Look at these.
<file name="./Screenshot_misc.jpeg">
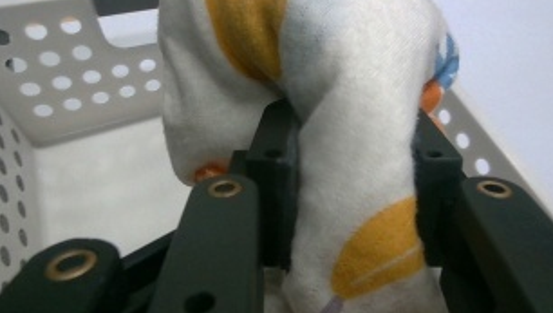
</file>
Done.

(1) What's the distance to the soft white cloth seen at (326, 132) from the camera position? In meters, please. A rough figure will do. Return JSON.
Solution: {"value_m": 0.09}
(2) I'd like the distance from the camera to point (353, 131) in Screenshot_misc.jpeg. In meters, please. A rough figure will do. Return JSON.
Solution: {"value_m": 0.08}
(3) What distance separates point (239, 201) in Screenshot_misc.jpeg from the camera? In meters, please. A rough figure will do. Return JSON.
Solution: {"value_m": 0.07}
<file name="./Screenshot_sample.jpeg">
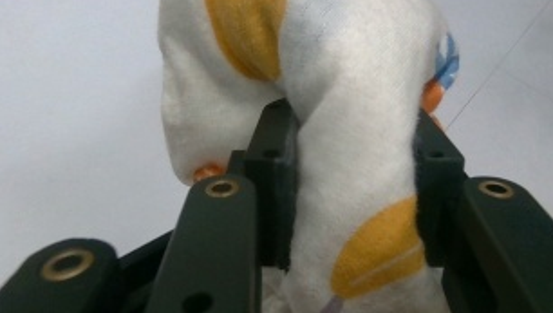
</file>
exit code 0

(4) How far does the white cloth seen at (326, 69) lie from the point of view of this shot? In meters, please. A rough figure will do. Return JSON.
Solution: {"value_m": 0.09}
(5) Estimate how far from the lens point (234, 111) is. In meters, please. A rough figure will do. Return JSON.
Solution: {"value_m": 0.11}
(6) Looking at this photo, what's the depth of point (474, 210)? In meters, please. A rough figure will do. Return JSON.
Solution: {"value_m": 0.07}
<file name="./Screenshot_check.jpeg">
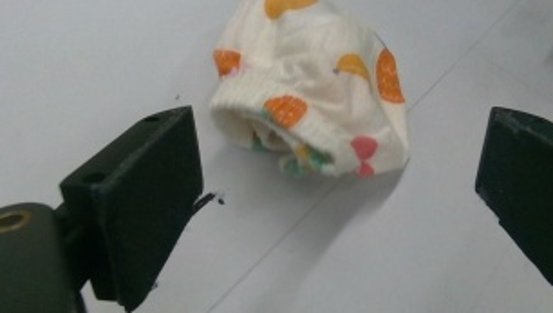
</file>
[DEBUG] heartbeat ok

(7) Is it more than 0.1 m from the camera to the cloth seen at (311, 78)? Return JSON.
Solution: {"value": true}
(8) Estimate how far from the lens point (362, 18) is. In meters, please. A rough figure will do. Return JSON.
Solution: {"value_m": 0.29}
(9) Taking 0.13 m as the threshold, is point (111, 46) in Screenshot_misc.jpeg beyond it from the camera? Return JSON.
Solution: {"value": true}
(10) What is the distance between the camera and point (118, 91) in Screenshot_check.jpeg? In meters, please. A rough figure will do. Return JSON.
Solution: {"value_m": 0.24}
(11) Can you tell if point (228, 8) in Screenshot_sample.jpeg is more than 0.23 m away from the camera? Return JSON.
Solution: {"value": false}
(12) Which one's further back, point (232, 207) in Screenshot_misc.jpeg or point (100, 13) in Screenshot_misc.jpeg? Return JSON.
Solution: {"value": "point (100, 13) in Screenshot_misc.jpeg"}
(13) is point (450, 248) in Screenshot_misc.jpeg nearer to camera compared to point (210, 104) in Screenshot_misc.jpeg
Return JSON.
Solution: {"value": true}
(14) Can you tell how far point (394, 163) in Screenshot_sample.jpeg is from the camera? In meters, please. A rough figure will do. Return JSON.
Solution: {"value_m": 0.08}
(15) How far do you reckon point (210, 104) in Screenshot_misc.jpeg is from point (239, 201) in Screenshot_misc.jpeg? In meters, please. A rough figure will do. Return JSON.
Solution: {"value_m": 0.04}
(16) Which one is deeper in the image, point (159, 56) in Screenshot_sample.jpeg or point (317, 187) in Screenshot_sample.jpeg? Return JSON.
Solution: {"value": "point (159, 56) in Screenshot_sample.jpeg"}
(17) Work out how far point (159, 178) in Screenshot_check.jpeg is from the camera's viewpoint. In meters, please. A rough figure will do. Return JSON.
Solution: {"value_m": 0.09}
